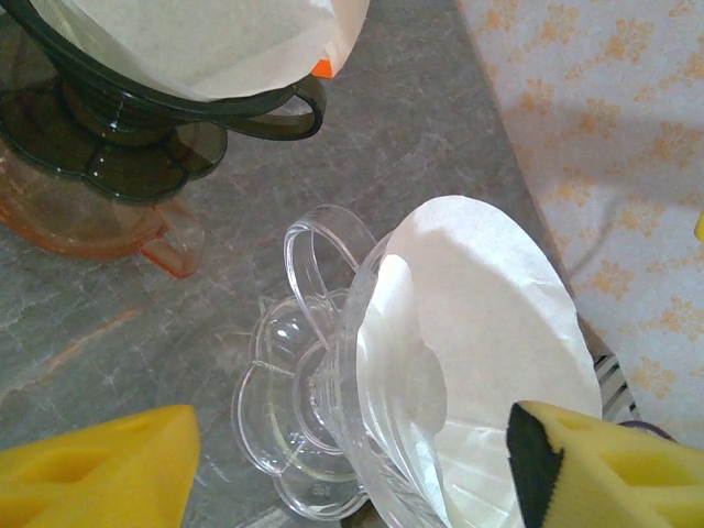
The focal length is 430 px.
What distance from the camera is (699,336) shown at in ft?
1.77

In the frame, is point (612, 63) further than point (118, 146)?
Yes

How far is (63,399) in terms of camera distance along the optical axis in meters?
0.22

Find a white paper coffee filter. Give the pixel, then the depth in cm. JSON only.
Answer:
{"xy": [484, 330], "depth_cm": 16.6}

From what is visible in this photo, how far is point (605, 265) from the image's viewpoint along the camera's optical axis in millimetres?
606

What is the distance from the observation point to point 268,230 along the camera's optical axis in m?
0.33

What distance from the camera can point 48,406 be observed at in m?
0.22

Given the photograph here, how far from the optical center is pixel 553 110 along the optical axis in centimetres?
61.6

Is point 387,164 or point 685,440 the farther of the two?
point 685,440

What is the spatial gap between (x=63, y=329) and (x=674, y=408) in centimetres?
70.6

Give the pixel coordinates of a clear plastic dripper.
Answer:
(314, 424)

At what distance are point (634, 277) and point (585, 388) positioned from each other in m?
0.53

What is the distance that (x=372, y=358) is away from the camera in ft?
0.35

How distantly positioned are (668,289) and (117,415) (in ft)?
2.07

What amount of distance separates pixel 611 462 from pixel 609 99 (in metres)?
0.63

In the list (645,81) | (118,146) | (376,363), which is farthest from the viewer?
(645,81)

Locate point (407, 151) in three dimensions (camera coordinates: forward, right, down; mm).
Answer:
(459, 65, -121)

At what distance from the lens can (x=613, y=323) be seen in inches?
24.08

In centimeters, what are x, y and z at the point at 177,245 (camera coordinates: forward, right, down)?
(27.6, -10.8, -1.2)
